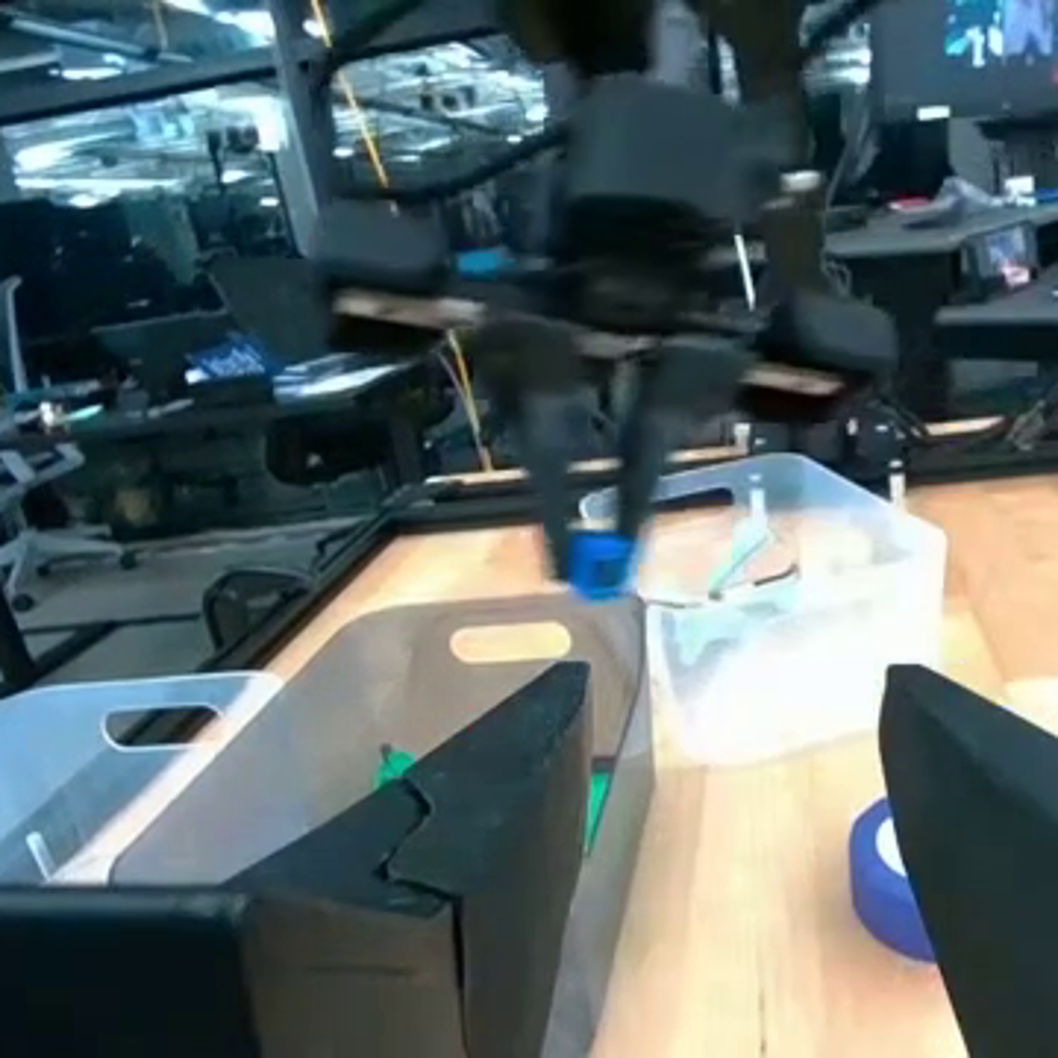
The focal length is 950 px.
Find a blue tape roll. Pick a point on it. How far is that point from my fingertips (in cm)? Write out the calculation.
Where the fingertips would meet: at (734, 704), depth ≈ 11.0 cm
Blue tape roll: at (877, 871), depth ≈ 32.6 cm
Ahead = object depth - fingertip depth = 32.6 - 11.0 = 21.6 cm
Right of the fingertips ≈ 6.9 cm
Down from the fingertips ≈ 9.5 cm
Distance = √(ahead² + right² + down²) = √(21.6² + 6.9² + 9.5²) = 24.6 cm
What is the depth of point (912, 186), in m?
1.414
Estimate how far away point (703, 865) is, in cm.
37.2
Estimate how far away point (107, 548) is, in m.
3.559
